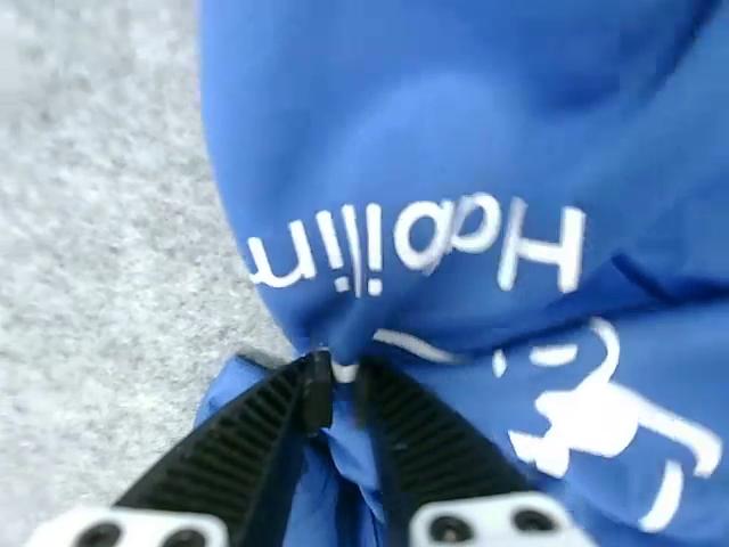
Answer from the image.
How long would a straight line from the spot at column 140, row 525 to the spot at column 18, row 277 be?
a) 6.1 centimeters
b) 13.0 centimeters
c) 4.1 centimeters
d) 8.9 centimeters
d) 8.9 centimeters
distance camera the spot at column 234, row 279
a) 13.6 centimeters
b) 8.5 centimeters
a) 13.6 centimeters
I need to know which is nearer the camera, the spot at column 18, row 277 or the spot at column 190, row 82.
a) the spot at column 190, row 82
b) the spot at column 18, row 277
a) the spot at column 190, row 82
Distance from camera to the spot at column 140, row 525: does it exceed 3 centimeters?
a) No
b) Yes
b) Yes
